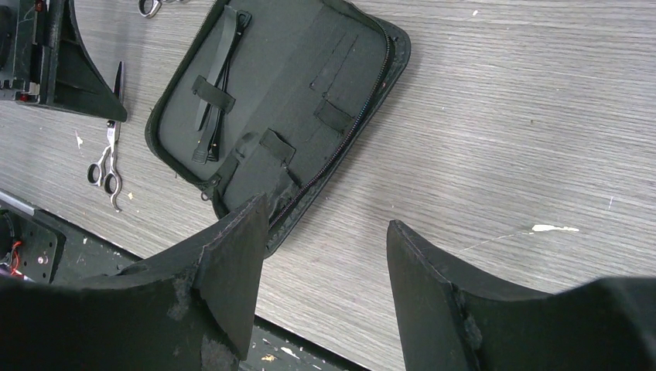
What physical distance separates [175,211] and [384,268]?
0.727 ft

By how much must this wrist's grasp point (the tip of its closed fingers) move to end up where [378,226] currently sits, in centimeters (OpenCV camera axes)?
(4.2, 1.6, 12.1)

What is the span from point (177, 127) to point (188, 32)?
104mm

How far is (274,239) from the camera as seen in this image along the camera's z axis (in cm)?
26.8

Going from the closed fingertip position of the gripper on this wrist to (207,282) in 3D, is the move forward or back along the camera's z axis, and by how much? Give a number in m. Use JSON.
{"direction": "back", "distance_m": 0.069}

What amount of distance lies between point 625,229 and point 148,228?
41.3 cm

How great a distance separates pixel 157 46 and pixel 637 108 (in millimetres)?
422

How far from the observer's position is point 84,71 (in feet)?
1.06

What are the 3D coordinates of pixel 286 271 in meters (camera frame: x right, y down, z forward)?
(-0.039, 0.076, 0.299)

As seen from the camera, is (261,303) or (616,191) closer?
(616,191)

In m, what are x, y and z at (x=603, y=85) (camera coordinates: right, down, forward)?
(0.180, -0.067, 0.217)

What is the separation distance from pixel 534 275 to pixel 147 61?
1.372 ft

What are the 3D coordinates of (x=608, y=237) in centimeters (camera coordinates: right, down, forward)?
(18.1, 3.3, 21.5)

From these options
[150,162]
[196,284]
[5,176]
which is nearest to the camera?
[196,284]

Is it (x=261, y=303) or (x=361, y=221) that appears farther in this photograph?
(x=261, y=303)

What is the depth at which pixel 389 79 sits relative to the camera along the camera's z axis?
23.3 centimetres

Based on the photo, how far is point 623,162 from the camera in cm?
21.3

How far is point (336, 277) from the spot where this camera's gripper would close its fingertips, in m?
0.15

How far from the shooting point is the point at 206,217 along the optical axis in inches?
13.08

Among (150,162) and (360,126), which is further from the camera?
(150,162)

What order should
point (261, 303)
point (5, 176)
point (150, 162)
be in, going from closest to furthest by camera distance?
point (261, 303) → point (150, 162) → point (5, 176)

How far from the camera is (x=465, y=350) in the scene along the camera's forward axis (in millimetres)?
63

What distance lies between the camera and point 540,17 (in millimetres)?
231

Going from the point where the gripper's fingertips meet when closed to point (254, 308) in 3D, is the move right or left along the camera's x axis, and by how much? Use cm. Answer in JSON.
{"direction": "left", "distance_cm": 2.6}

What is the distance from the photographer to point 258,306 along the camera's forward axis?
0.31 metres

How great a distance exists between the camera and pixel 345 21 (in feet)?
0.89

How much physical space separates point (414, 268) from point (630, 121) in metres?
0.21
